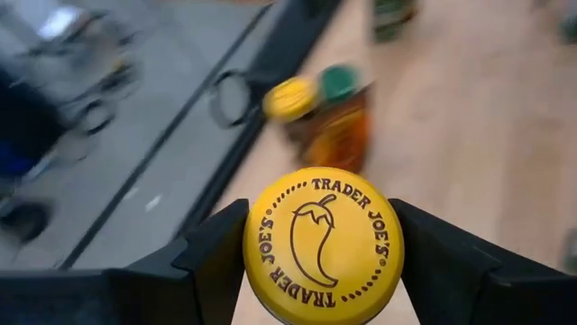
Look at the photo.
Distance between end-effector fingertips and the yellow lid seen at column 323, row 249 (m)? Answer in a sentence.
Right now, the yellow lid seen at column 323, row 249 is 0.026 m from the gripper tips.

